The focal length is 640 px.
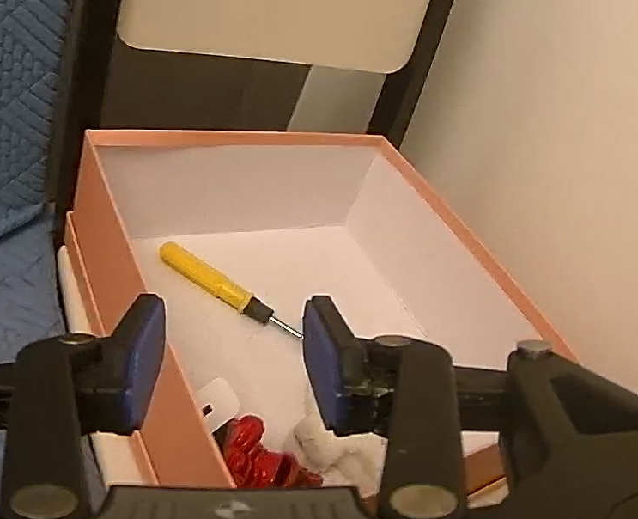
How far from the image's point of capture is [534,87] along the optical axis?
0.691 meters

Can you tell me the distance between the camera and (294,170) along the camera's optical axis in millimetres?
654

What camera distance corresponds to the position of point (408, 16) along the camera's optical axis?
2.041 ft

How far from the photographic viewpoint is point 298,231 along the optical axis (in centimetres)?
71.2

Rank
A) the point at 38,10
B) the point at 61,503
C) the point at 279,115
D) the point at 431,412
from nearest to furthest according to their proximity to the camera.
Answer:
the point at 61,503 → the point at 431,412 → the point at 38,10 → the point at 279,115

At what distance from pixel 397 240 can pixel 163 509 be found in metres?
0.614

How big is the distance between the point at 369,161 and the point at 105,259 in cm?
32.0

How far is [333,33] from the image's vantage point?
0.597 metres

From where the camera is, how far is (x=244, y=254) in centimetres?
65.5

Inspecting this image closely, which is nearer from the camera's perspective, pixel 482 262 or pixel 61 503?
pixel 61 503

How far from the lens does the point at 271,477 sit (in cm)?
42.2

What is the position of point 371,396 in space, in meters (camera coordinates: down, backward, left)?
(0.022, -0.101, -0.008)

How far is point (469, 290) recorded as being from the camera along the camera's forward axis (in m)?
0.588

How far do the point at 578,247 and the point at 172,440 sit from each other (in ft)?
1.631

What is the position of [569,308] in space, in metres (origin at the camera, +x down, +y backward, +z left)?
(0.062, -0.695, -0.284)

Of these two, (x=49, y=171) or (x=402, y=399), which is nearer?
(x=402, y=399)

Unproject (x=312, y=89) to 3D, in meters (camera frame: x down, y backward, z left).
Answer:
(-0.293, -1.098, 0.010)

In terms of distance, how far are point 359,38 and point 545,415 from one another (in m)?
0.583

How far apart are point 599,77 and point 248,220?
0.404 metres

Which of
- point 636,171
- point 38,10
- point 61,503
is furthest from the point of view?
point 636,171

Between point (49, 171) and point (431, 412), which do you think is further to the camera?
point (49, 171)

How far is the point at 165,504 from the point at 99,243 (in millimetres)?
461

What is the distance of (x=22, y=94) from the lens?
50.7 centimetres
